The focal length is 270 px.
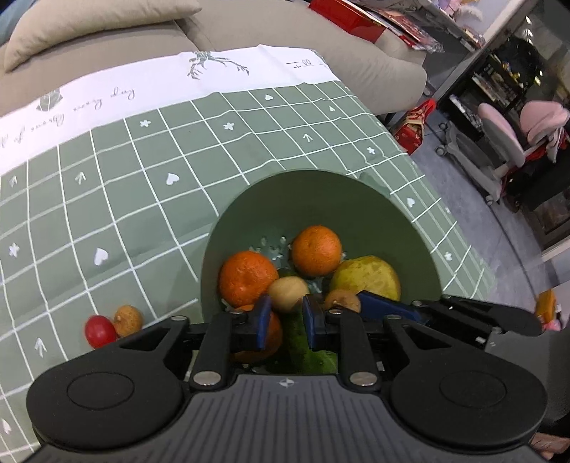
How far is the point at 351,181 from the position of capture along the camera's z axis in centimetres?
21.8

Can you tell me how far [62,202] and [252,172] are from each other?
0.21 metres

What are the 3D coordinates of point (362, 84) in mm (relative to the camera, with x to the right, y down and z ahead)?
(244, -491, 725)

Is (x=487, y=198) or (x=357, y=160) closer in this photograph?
(x=357, y=160)

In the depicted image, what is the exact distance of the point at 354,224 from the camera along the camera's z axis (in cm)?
24.0

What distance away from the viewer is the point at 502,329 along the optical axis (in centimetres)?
11.8

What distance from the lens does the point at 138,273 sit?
0.20 metres

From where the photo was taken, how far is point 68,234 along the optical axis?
18.7 cm

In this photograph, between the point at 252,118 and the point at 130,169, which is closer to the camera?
the point at 130,169

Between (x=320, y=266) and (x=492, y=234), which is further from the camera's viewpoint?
(x=492, y=234)

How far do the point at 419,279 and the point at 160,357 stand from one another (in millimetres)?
218

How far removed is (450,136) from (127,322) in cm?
181.9

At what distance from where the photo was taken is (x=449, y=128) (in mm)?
1458

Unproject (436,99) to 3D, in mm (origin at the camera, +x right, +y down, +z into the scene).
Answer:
(1292, -1191, 1787)

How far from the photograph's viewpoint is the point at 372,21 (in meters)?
0.66

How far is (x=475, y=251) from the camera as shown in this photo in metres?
0.38

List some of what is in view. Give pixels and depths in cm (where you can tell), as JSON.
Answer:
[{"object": "yellow pear", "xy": [367, 276], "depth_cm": 20.7}, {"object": "red fruit", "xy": [100, 331], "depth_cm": 15.3}, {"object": "small tan fruit", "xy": [288, 294], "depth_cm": 15.9}, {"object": "cucumber", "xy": [303, 353]}, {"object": "green bowl", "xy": [321, 192], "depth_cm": 22.1}, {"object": "red bag", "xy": [413, 121], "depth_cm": 103.9}]

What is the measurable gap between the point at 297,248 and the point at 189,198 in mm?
116
